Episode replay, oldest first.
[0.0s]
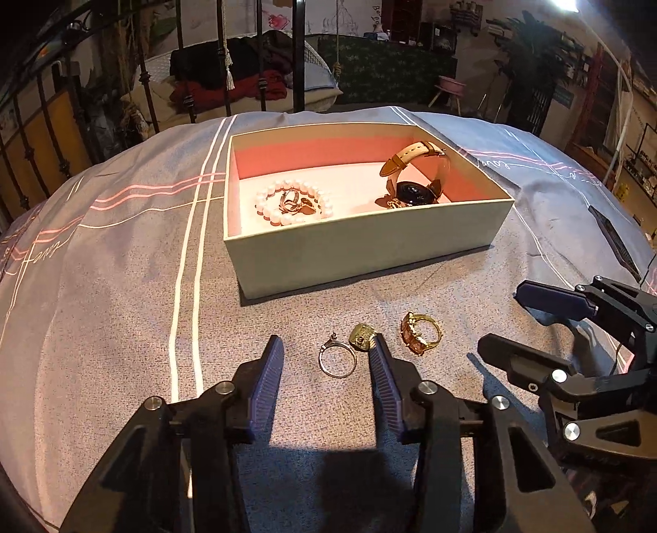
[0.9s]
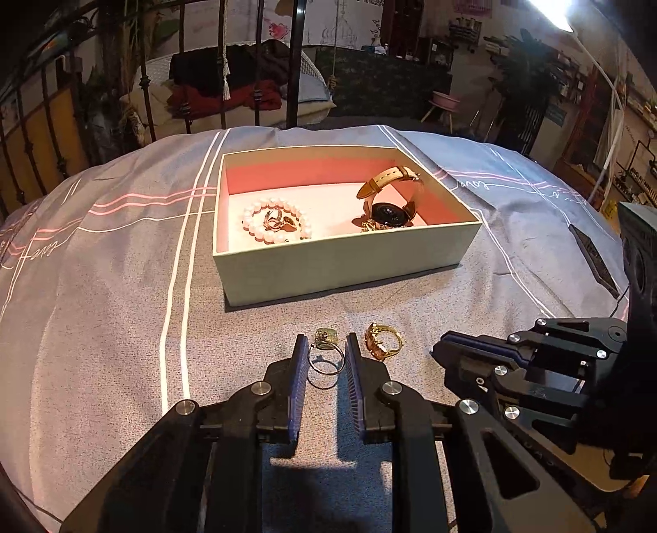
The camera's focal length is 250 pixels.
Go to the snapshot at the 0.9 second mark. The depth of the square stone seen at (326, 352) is 142 mm.
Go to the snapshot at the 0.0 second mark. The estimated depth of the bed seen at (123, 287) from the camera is 134 mm.
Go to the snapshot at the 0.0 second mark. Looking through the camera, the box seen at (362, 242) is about 132 mm away.
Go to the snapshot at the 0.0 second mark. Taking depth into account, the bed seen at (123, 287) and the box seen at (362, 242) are 163 mm apart.
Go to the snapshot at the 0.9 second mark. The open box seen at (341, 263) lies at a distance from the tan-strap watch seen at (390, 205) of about 119 mm.
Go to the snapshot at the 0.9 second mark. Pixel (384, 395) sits 74 mm from the camera.
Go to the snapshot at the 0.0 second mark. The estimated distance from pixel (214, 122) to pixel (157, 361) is 366 mm.
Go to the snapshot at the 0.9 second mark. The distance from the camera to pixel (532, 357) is 102 mm.
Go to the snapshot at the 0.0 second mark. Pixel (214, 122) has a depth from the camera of 314 mm.
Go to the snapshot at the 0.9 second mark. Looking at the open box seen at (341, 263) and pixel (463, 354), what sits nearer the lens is pixel (463, 354).
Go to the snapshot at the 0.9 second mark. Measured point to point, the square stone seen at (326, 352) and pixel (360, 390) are 64 mm apart.
